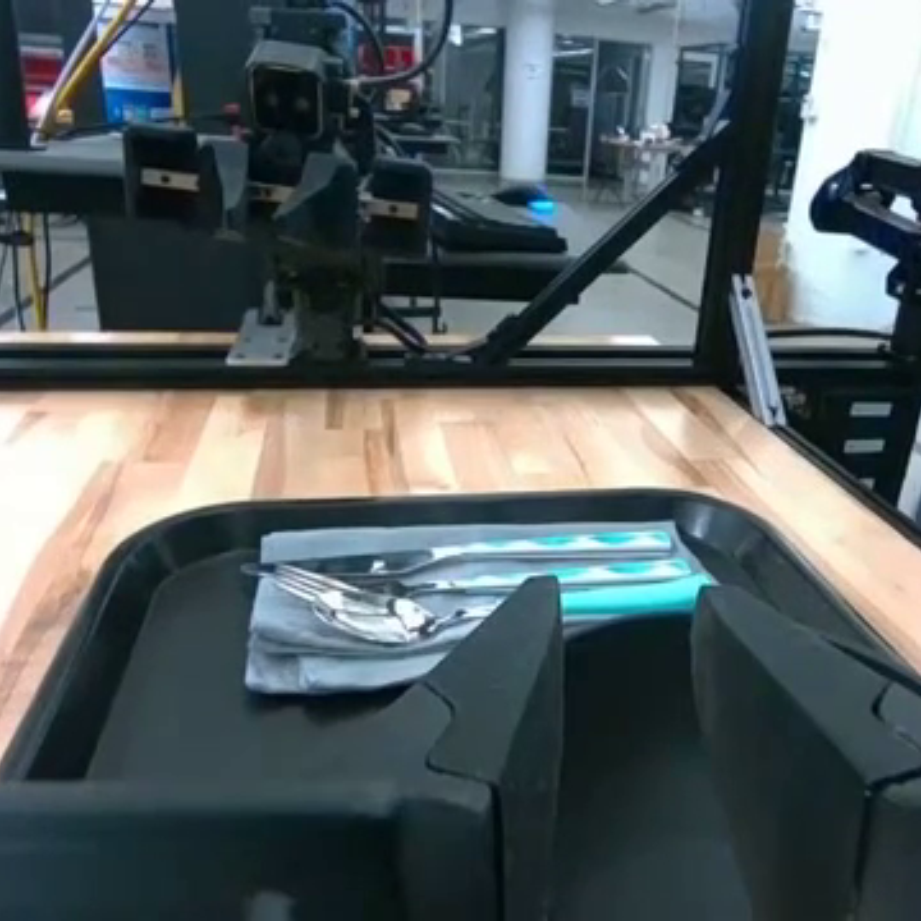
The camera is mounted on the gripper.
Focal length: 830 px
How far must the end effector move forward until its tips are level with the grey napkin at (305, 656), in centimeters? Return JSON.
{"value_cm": 21.2}

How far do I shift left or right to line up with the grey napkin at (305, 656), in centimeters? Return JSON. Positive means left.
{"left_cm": 11.9}

